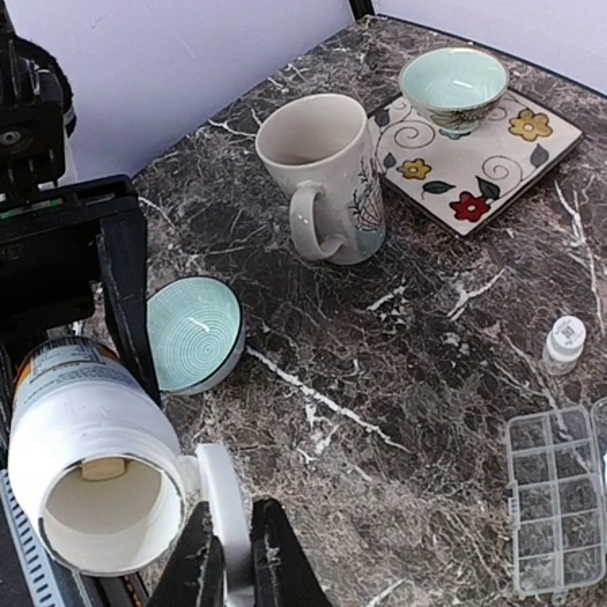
**Question:** In the camera image, the cream mug is present on which side of the small white-capped bottle at pixel (565, 340): right or left?
**Answer:** left

**Question:** If I flick the pale green bowl at pixel (196, 329) sideways toward whichever left-or-right border of the image is farthest, does it go right or left?
**Answer:** right

**Question:** Suppose the picture is reflected across a vertical line. Would the small white-capped bottle at pixel (565, 340) then sit to the left or right of the cream mug?
**Answer:** left

**Question:** Pushing the flowered square plate at pixel (467, 177) from its right side in the image, would it travel toward the middle or the edge of the photo?
**Answer:** the middle

**Question:** If they were exactly equal in size, which would fill more of the frame: the small white-capped bottle at pixel (565, 340) or the cream mug?
**Answer:** the small white-capped bottle

**Question:** Imagine wiping the image blank with a sideways stroke beginning at the right border. Does the pale green bowl at pixel (196, 329) vanish ahead of the centre point?
**Answer:** no

